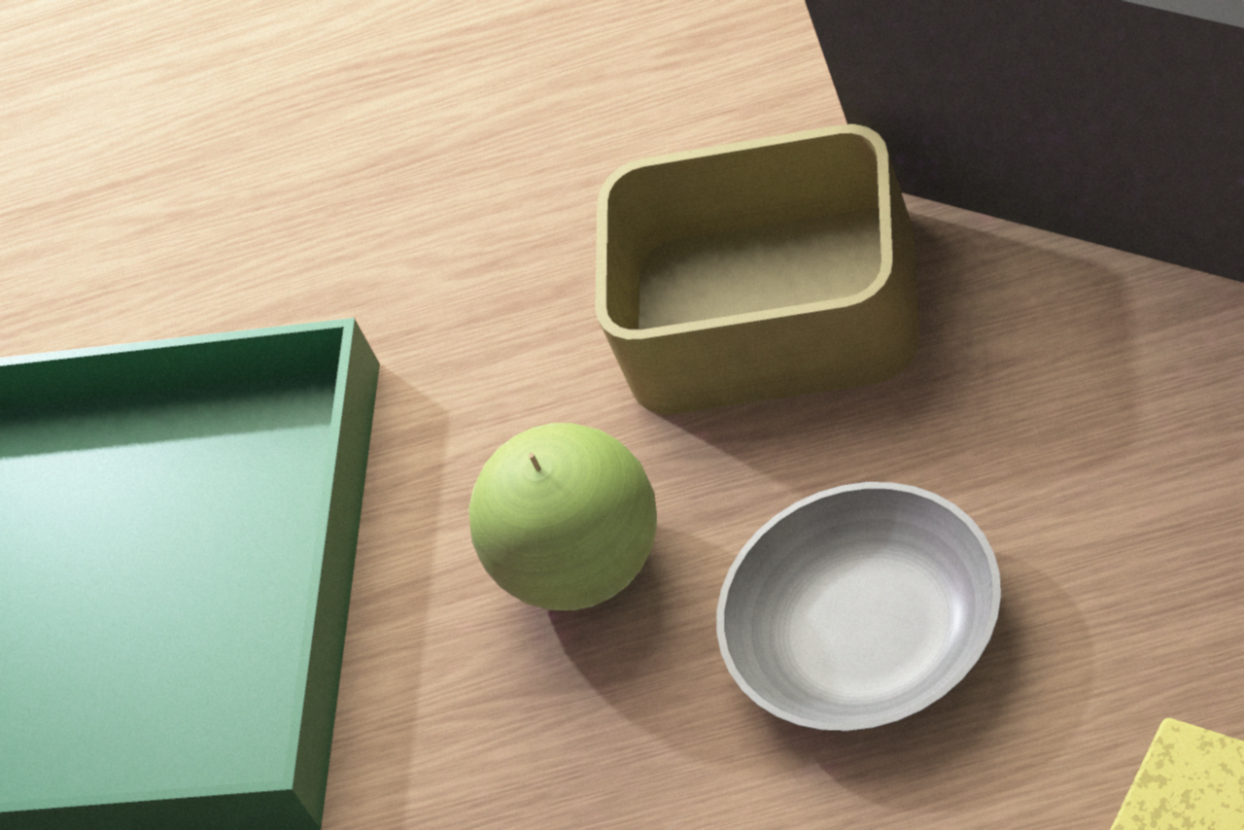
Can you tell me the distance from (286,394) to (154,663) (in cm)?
14.0

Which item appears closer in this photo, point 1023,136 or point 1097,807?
point 1097,807

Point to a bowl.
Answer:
(858, 605)

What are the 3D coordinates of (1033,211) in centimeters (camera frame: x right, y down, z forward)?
(17.3, -8.6, 150.3)

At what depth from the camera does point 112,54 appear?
67.90 inches

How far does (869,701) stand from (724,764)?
0.062 m

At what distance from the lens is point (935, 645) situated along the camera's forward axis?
140.3cm

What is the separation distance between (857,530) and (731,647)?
0.075 m

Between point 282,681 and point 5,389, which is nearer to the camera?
point 282,681

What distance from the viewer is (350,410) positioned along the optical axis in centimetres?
152.3

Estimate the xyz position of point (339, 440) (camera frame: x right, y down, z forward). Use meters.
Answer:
(-0.119, 0.011, 1.506)

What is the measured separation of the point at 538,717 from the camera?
4.723 feet

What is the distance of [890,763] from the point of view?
1.383 m

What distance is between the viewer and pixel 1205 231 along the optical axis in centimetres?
145.0

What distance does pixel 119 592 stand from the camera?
5.022 ft

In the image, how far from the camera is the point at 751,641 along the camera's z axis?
1.419 meters

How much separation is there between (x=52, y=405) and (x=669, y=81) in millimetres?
314

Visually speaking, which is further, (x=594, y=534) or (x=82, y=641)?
(x=82, y=641)
